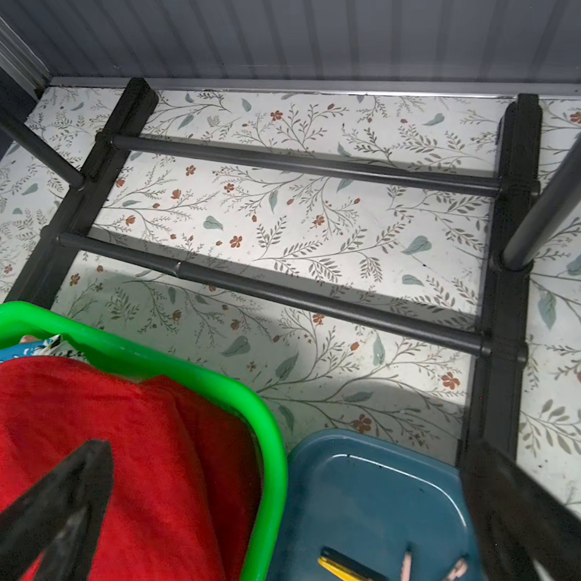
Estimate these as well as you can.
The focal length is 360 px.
| forward reach from the fingertips to the blue tray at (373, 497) | 5.1 in. |
| lateral and vertical fingertip move to the blue tray | 2.7 in right and 8.8 in down. |
| tool tip to the green basket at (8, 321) along axis | 9.6 in. |
| side offset from the gripper to the green basket | 11.7 in left. |
